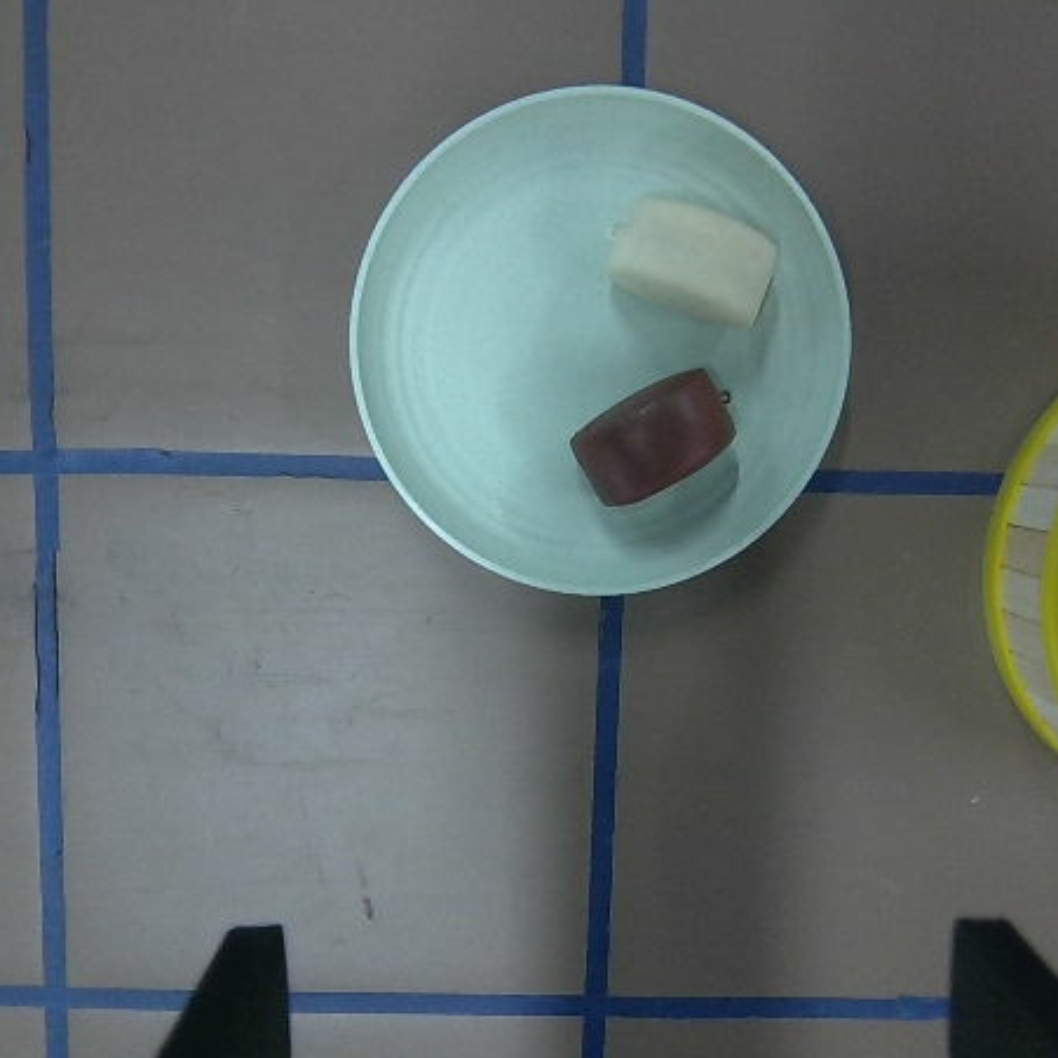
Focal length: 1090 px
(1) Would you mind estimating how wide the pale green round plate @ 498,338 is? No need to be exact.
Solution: Around 20 cm across.
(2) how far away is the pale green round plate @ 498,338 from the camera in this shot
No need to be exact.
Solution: That's 45 cm.
